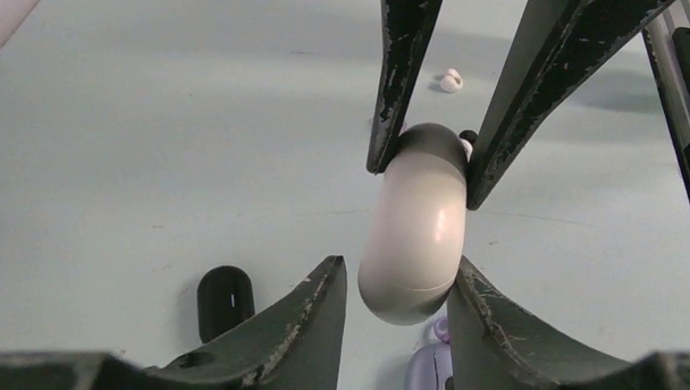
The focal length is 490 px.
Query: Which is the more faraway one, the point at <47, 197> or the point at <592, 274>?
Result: My answer is the point at <47, 197>.
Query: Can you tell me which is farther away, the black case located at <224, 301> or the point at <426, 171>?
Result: Looks like the black case located at <224, 301>.
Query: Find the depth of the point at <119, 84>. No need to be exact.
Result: 52 centimeters or so.
